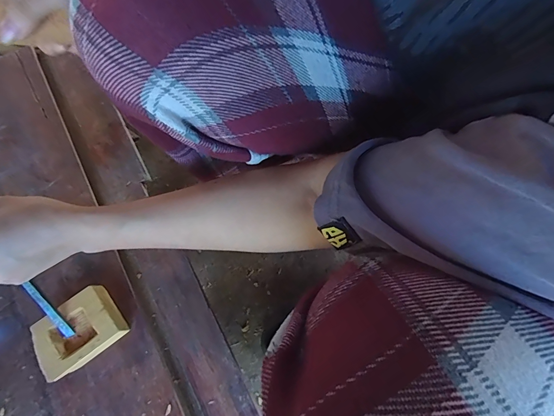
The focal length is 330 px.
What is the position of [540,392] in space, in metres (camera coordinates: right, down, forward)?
(0.094, 0.066, 0.119)

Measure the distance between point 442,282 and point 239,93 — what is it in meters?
0.157

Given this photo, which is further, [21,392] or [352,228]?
[21,392]

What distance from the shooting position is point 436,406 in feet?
0.359

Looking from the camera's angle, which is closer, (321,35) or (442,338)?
(442,338)

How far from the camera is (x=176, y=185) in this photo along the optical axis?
645 millimetres

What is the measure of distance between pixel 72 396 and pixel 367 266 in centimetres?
37.6

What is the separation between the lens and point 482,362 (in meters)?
0.122

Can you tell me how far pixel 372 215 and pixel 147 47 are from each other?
151 millimetres

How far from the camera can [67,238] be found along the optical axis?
1.004 ft

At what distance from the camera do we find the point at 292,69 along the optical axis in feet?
0.718

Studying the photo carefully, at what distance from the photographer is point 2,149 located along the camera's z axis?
46.1cm

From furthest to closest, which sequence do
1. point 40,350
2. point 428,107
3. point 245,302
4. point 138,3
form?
point 245,302 → point 40,350 → point 428,107 → point 138,3

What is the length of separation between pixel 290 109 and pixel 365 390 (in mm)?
177

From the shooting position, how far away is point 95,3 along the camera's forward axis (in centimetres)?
17.7

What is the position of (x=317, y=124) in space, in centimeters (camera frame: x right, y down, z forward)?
(3.2, -6.5, 25.9)

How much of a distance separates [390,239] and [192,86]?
14.4 centimetres

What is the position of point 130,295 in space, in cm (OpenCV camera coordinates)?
(-17.5, 10.5, 40.0)

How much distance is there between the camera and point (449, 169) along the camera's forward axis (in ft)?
0.528

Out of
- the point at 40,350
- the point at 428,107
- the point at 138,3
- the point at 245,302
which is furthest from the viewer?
the point at 245,302

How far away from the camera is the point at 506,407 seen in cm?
11.2

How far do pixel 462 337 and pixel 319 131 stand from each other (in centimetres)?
17.9

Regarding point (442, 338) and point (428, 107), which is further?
point (428, 107)
